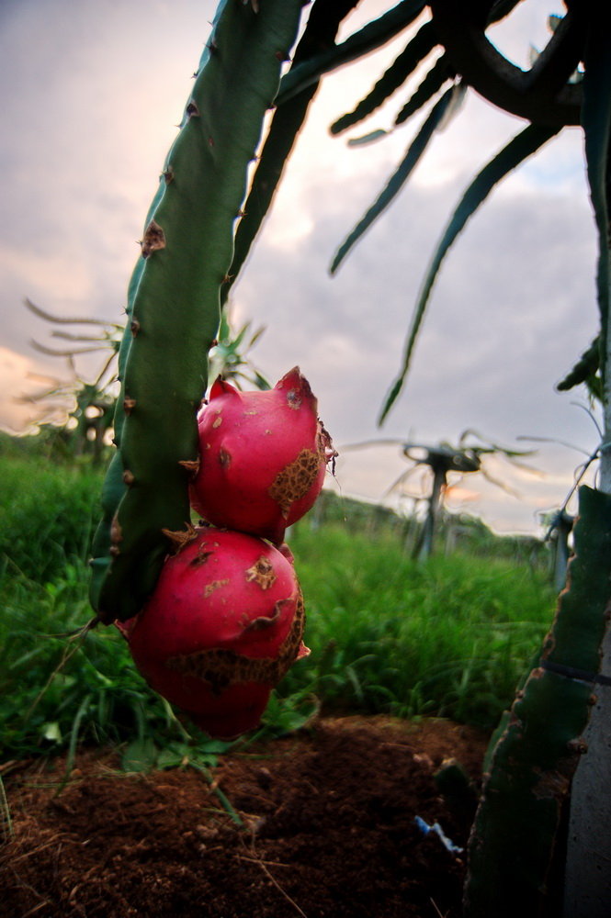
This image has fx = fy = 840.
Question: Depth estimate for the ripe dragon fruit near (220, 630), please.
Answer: 41.7 centimetres

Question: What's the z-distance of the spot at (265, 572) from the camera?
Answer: 43.0 centimetres

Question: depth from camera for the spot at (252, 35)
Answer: 50.5 centimetres

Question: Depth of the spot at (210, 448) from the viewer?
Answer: 44.8 centimetres

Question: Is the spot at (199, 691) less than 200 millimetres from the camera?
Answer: no

